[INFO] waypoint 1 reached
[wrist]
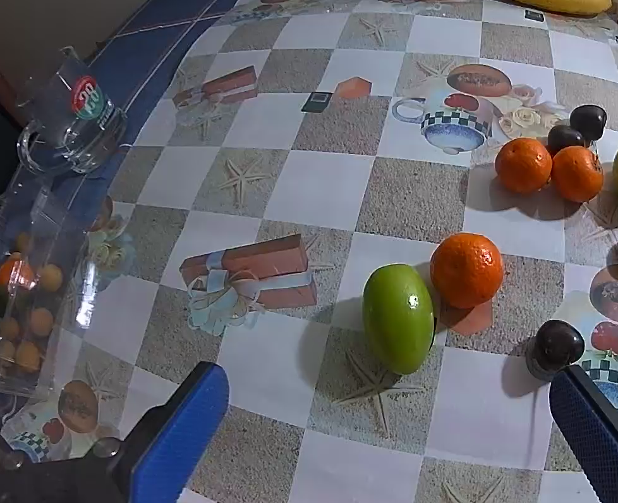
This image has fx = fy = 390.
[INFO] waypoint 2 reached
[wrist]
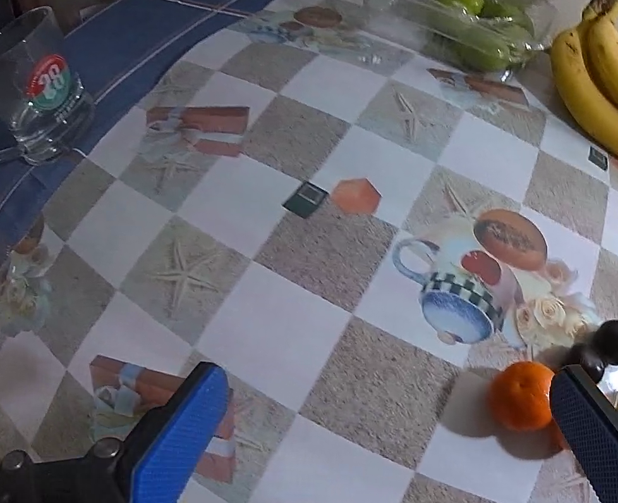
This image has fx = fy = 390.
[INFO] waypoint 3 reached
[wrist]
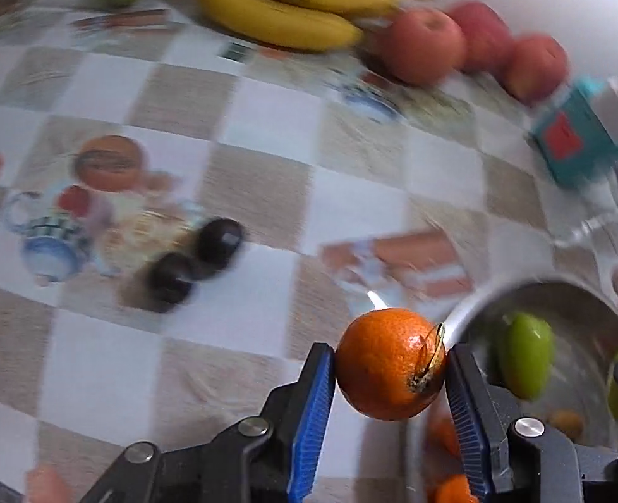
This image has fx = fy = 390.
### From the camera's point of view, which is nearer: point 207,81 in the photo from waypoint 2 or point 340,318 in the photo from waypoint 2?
point 340,318 in the photo from waypoint 2

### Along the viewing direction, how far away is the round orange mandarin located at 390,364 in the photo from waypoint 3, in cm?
approximately 10.2 cm

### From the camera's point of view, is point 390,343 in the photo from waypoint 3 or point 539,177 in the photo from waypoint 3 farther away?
point 539,177 in the photo from waypoint 3

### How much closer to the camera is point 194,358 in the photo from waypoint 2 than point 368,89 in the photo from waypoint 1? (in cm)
9.5 cm

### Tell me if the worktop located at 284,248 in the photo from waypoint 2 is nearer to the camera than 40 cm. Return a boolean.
true

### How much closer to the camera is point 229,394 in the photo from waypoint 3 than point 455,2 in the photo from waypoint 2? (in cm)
13.1 cm

